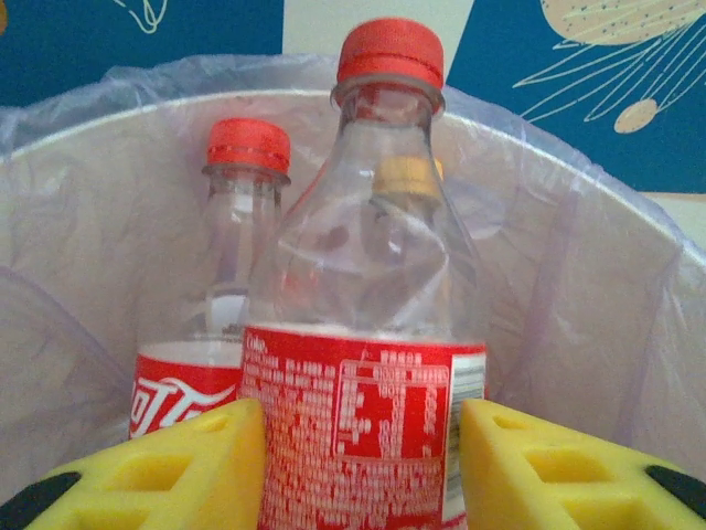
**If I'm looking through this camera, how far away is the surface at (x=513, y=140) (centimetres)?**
Close to 16.5 centimetres.

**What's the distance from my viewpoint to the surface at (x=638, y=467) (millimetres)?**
It's about 63 millimetres away.

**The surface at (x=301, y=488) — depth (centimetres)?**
Estimated at 8.2 centimetres.

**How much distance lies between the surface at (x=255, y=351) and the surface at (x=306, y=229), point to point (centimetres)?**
roughly 3.1 centimetres

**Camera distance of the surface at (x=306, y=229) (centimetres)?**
Its depth is about 10.4 centimetres.

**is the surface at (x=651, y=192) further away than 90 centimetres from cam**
no

